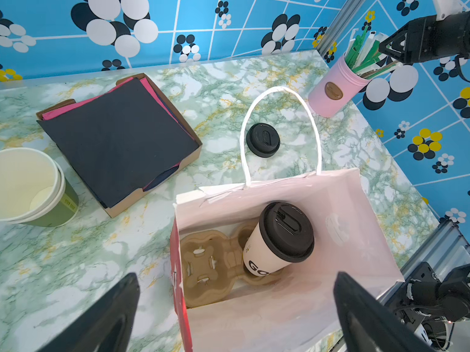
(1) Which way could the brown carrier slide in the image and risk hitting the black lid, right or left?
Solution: right
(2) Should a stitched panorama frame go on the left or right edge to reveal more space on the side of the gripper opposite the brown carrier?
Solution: right
